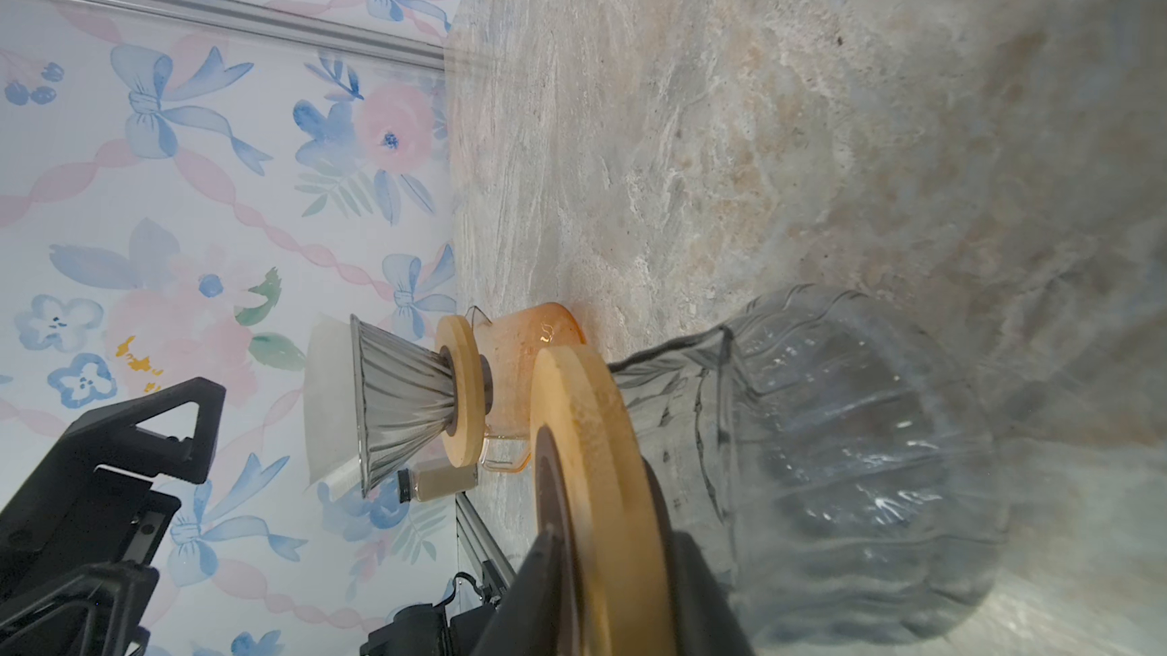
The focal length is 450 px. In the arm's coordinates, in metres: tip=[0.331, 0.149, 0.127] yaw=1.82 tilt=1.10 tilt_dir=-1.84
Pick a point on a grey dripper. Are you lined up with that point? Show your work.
Grey dripper: at (406, 398)
Where the gripper would land, going straight down: (901, 454)
Error right in the picture ≈ -0.219 m
Error up in the picture ≈ -0.008 m, after correcting for the viewing angle (in raw pixels, the point is above the landing spot)
Picture right, in the arm's axes = (cos(yaw), sin(yaw)) = (cos(1.82), sin(1.82)) = (-0.247, 0.969)
Picture up, in the arm's axes = (-sin(yaw), cos(yaw)) = (-0.969, -0.247)
Move = error right × picture right + error up × picture up = -0.219 × (-0.247, 0.969) + (-0.008) × (-0.969, -0.247) = (0.062, -0.210) m
Target = tip + move = (0.331, 0.149) + (0.062, -0.210) = (0.393, -0.061) m
Length of the move = √(0.062² + (-0.210)²) = 0.219 m
Lined up (within 0.02 m)? 0.219 ≥ 0.02, so no
